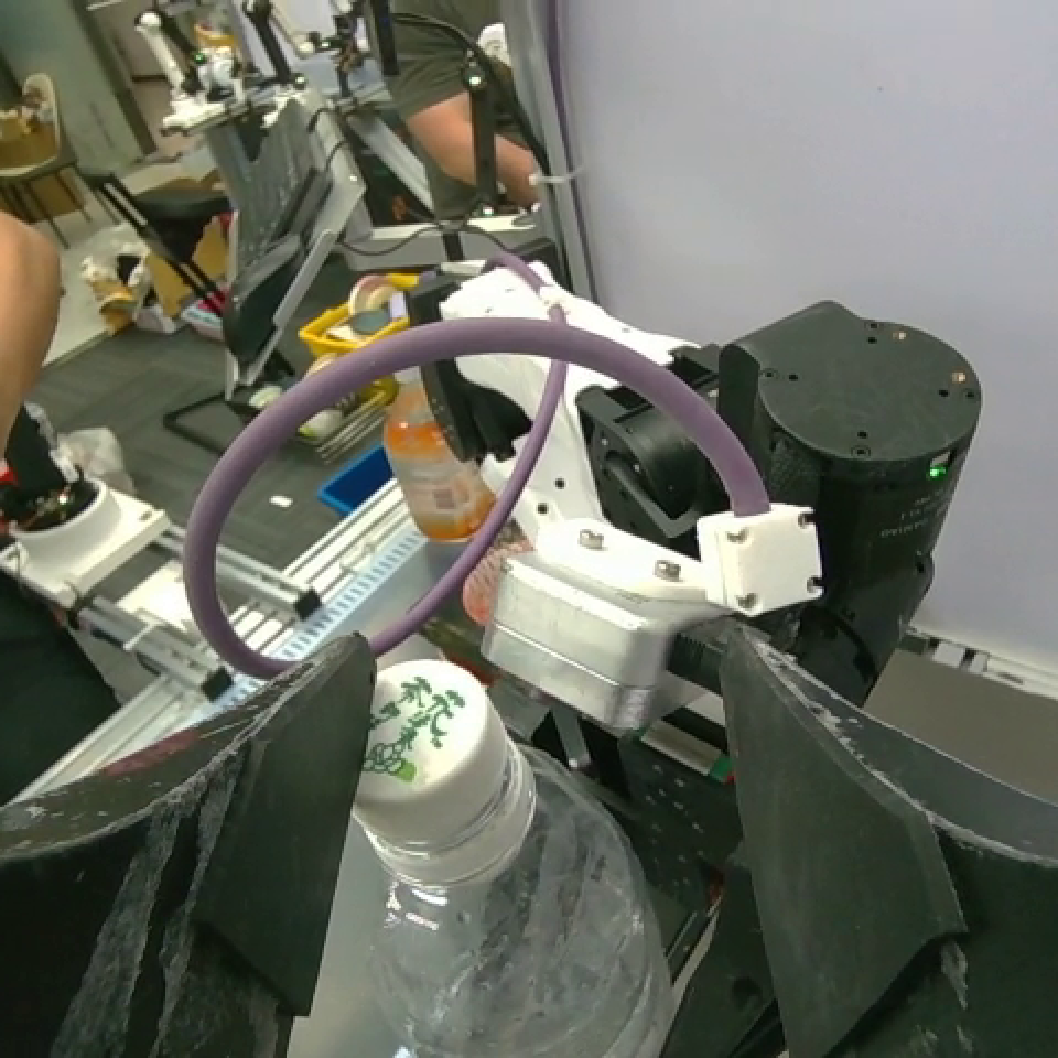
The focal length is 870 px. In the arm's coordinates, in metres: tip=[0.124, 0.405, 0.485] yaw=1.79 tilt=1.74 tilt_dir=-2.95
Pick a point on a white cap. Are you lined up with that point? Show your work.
White cap: pixel (439, 754)
Spot straight below the gripper: (582, 786)
Offset right in the image ≈ -0.017 m
Offset up in the image ≈ -0.020 m, ignoring height (the point only appears above the landing spot because of the viewpoint)
Image right, in the arm's axes = (cos(yaw), sin(yaw)) = (cos(1.79), sin(1.79)) = (-0.217, 0.976)
Image up, in the arm's axes = (-sin(yaw), cos(yaw)) = (-0.976, -0.217)
Move = offset right * image right + offset up * image up = -0.017 * (-0.217, 0.976) + (-0.020) * (-0.976, -0.217) = (0.023, -0.012) m
Target = tip + move = (0.124, 0.405) + (0.023, -0.012) = (0.147, 0.393) m
Distance to move = sqrt(0.023^2 + (-0.012)^2) = 0.026 m
Lined up (within 0.02 m)? 0.026 >= 0.02, so no
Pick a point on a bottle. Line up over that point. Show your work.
Bottle: pixel (516, 948)
Spot straight below the gripper: (582, 786)
Offset right in the image ≈ -0.014 m
Offset up in the image ≈ -0.028 m
Image right, in the arm's axes = (cos(yaw), sin(yaw)) = (cos(1.79), sin(1.79)) = (-0.217, 0.976)
Image up, in the arm's axes = (-sin(yaw), cos(yaw)) = (-0.976, -0.217)
Move = offset right * image right + offset up * image up = -0.014 * (-0.217, 0.976) + (-0.028) * (-0.976, -0.217) = (0.030, -0.008) m
Target = tip + move = (0.124, 0.405) + (0.030, -0.008) = (0.154, 0.397) m
Distance to move = sqrt(0.030^2 + (-0.008)^2) = 0.031 m
Lined up before moving (within 0.02 m)? 0.031 >= 0.02, so no
